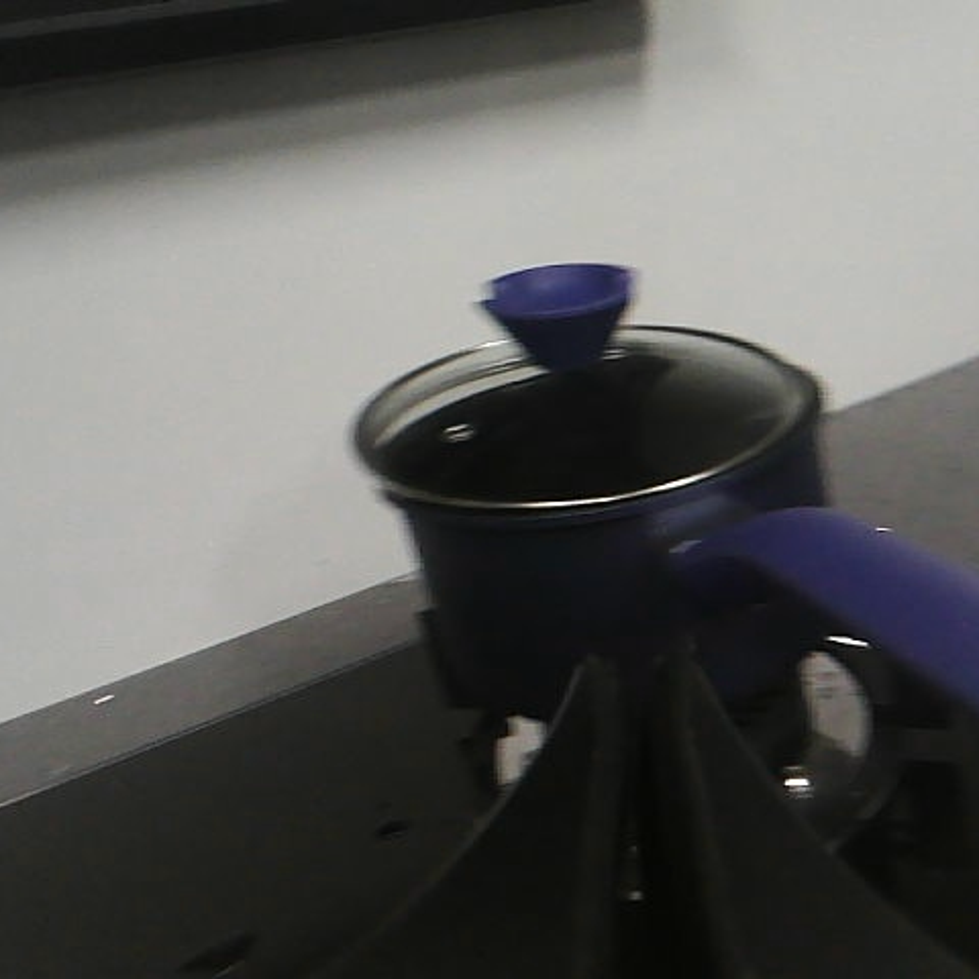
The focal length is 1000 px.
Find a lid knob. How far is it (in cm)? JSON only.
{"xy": [561, 311], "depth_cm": 32.8}
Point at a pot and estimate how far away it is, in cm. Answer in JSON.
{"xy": [606, 490], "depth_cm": 29.8}
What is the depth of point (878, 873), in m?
0.340
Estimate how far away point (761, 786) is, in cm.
8.5
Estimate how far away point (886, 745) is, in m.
0.383
